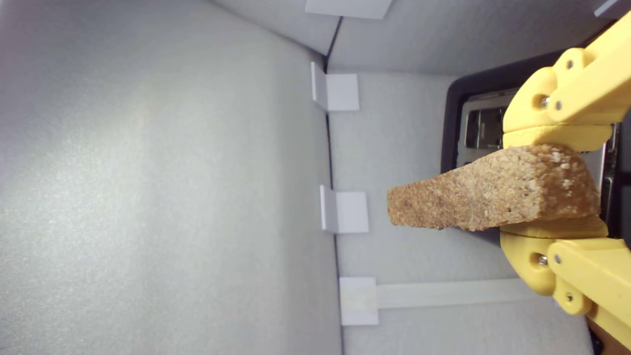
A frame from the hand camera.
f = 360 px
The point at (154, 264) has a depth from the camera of 0.453m.
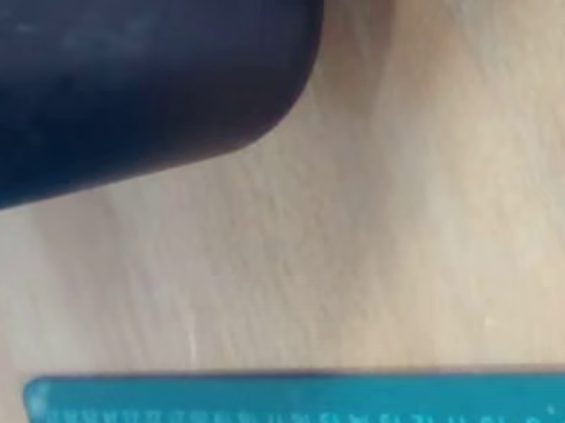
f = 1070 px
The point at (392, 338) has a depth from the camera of 0.379m.
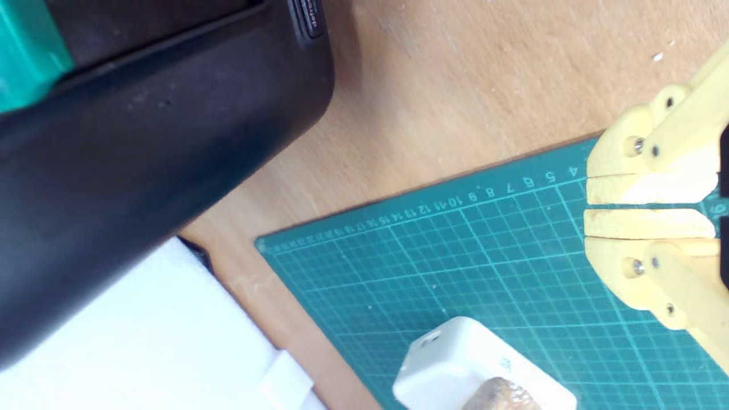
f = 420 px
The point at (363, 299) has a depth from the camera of 0.472m.
